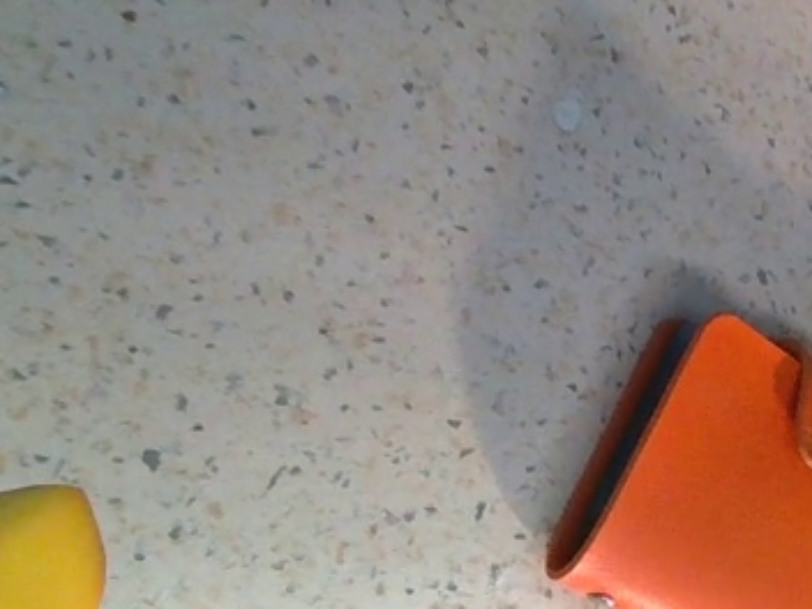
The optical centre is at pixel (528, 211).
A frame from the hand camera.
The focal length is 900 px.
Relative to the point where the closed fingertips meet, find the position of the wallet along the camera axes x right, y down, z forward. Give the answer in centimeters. (5.4, 4.0, 12.7)
